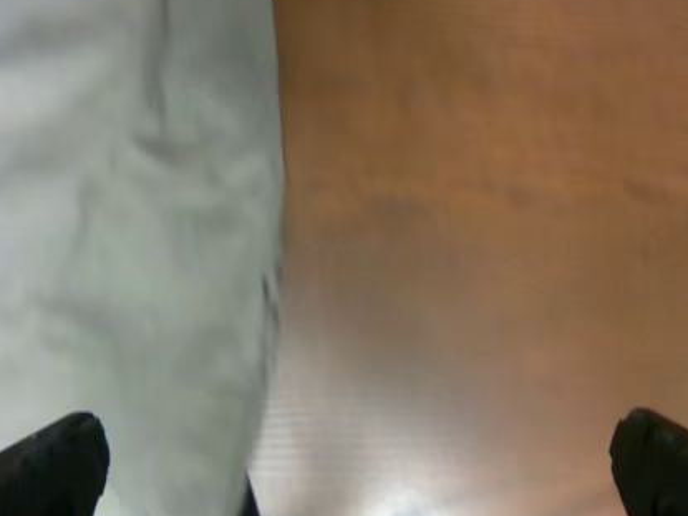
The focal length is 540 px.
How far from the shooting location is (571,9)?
337 mm

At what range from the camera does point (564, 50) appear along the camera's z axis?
1.108ft

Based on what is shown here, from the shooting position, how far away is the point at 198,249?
0.304 m

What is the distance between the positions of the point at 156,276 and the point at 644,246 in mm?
306

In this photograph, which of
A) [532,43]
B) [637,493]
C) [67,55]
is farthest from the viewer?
[532,43]

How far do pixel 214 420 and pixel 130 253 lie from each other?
113mm

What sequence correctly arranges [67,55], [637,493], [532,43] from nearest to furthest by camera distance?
1. [637,493]
2. [67,55]
3. [532,43]

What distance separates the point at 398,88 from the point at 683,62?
0.192m

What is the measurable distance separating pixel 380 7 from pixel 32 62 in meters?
0.198

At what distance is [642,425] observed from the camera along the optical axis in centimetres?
8.8

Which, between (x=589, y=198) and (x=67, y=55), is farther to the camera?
(x=589, y=198)

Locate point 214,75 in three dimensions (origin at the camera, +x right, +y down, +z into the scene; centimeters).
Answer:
(-7.3, -10.3, 30.4)

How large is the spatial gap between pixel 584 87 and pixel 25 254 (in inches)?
13.60

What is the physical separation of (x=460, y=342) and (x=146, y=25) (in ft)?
0.852

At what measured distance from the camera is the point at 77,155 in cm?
28.6

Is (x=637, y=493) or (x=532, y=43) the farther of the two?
(x=532, y=43)

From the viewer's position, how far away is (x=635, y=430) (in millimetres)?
90

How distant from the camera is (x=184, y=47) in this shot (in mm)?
299

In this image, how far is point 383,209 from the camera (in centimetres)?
33.6

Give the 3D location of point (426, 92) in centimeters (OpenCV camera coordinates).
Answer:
(5.2, -10.4, 33.4)

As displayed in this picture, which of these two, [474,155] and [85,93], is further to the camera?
[474,155]

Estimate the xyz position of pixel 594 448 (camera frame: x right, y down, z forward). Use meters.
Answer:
(0.167, 0.127, 0.353)

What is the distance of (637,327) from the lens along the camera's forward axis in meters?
0.350
